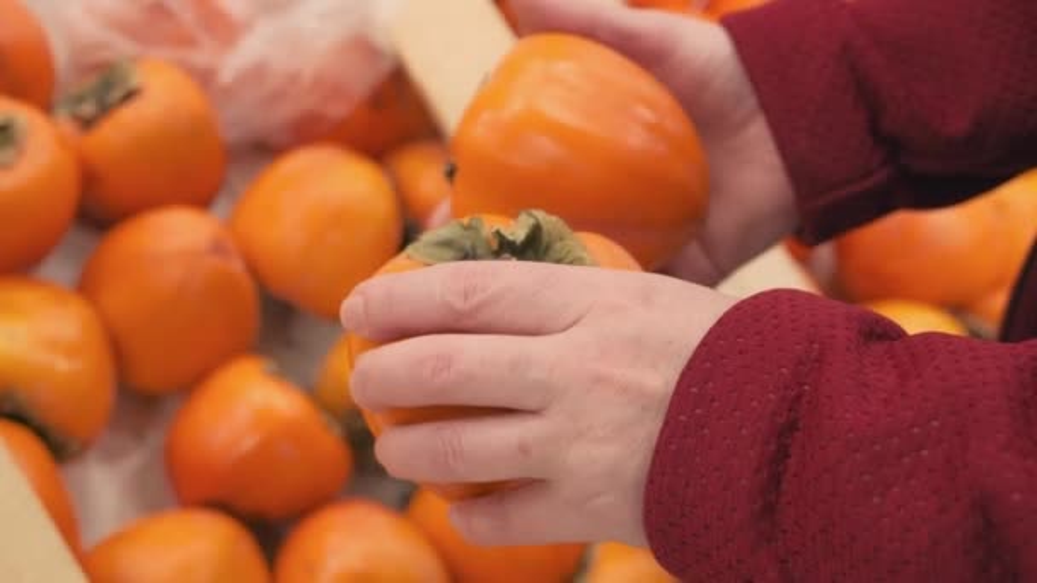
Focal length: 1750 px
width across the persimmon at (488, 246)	8.2 centimeters
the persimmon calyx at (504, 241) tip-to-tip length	5.1 centimeters
